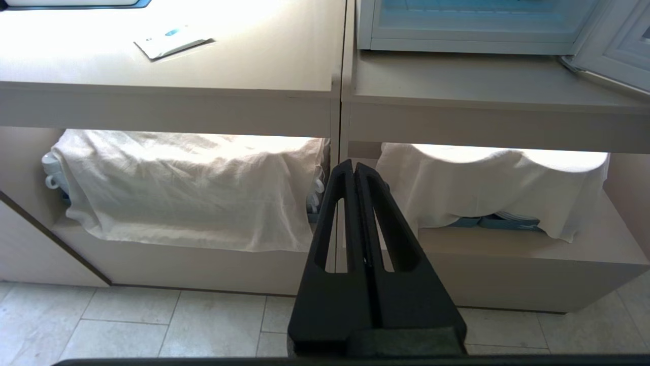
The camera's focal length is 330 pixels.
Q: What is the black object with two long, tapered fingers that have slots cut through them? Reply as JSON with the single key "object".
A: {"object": "gripper"}
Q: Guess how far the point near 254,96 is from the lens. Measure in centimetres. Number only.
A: 53.2
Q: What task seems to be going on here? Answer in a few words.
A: Unclear; gripper facing shelves, holding nothing
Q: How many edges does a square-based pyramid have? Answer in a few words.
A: Eight edges
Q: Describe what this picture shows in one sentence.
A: A black two-fingered gripper points toward a pale cabinet or shelf unit with open compartments, where white cloths are draped over the items inside, above a light tiled floor.
